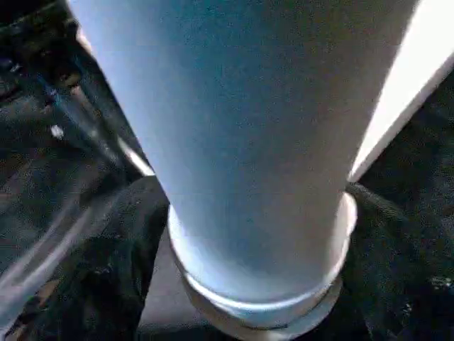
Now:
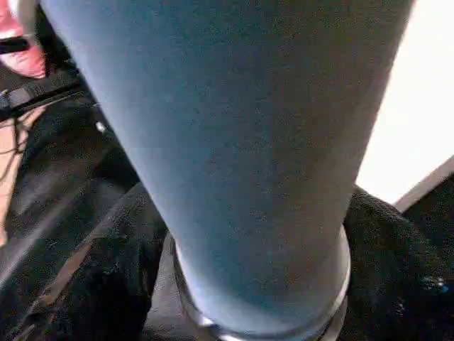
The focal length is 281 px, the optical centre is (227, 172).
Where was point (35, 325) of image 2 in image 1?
on the gripper
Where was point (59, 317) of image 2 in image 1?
on the gripper
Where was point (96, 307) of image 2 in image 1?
on the gripper
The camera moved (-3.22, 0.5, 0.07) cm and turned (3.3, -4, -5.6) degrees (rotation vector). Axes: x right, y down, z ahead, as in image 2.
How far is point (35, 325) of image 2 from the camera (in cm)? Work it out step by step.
In image 1: it moves with the camera, so can't triangulate
Estimated depth ≈ 5.3 cm
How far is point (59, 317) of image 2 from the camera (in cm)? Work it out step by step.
In image 1: it moves with the camera, so can't triangulate
Estimated depth ≈ 5.4 cm
